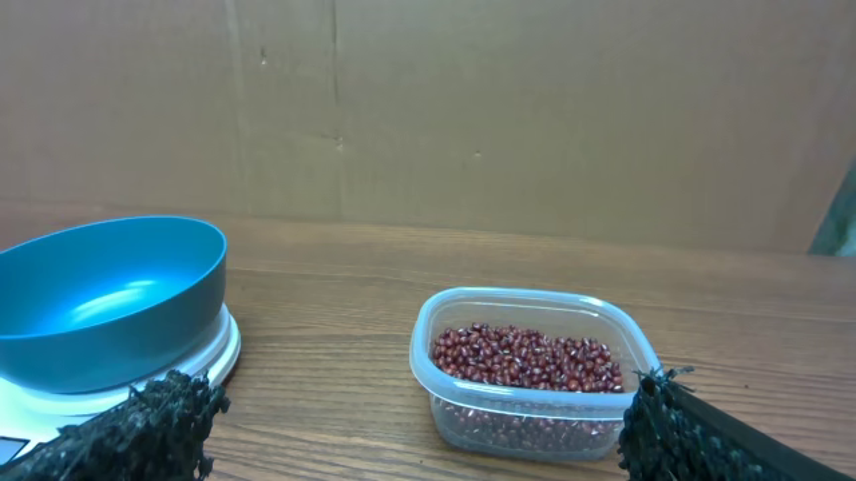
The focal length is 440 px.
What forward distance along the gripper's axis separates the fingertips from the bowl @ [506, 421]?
0.121 m
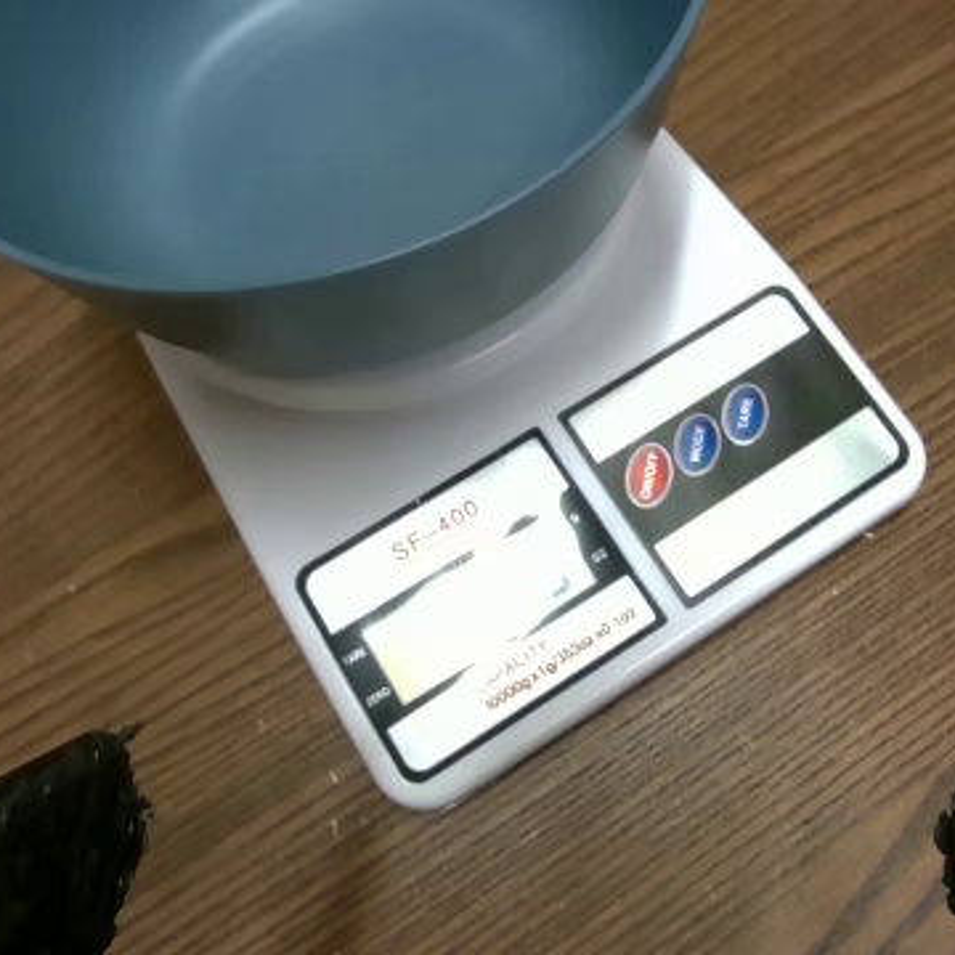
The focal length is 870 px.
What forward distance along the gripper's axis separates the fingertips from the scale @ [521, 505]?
0.110 m
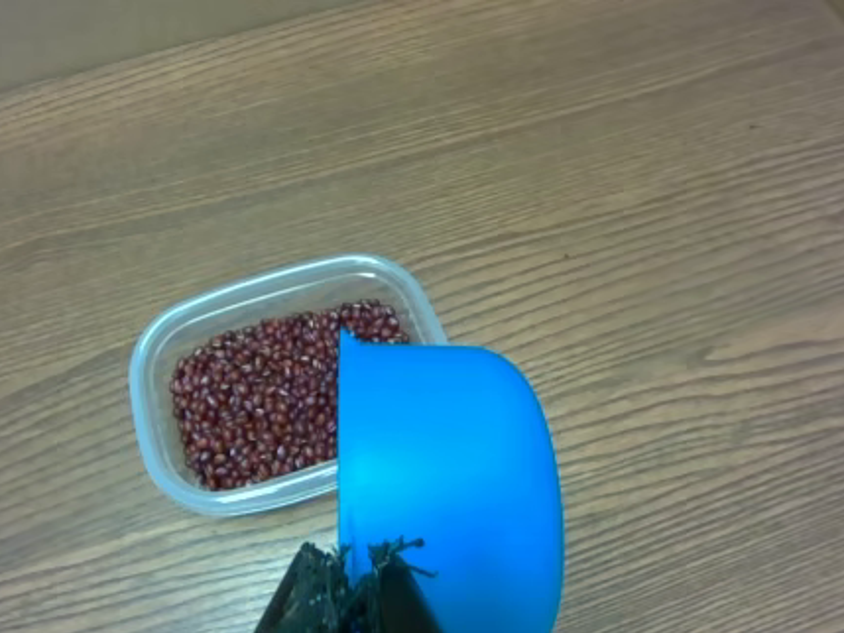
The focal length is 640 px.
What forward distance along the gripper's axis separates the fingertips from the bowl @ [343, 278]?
0.266 m
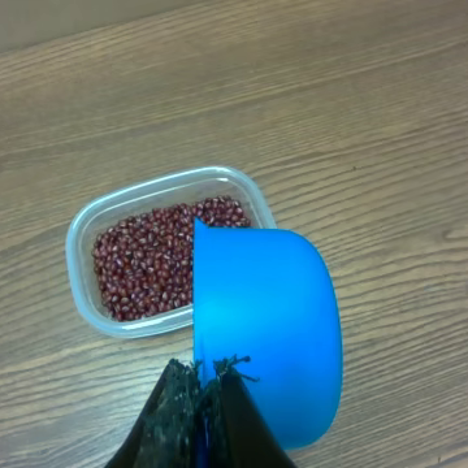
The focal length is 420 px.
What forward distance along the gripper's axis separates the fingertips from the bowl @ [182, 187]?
0.263 m
